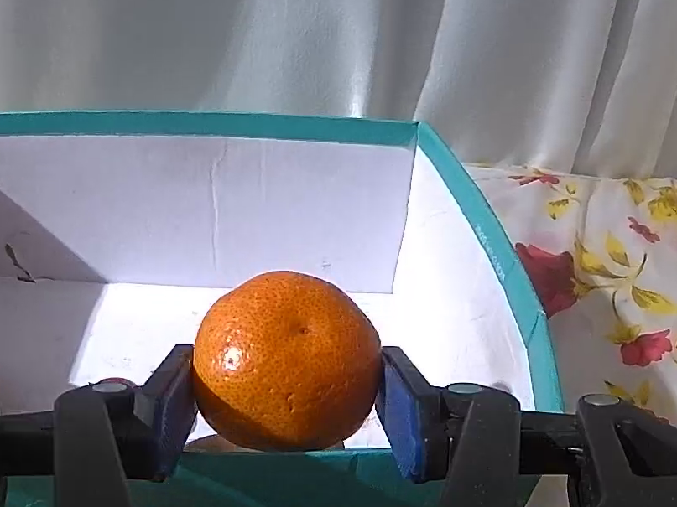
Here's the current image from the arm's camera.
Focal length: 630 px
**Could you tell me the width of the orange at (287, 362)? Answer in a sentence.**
The real width of the orange at (287, 362) is roughly 40 millimetres.

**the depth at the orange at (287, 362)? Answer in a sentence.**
The distance from the camera to the orange at (287, 362) is 124 millimetres.

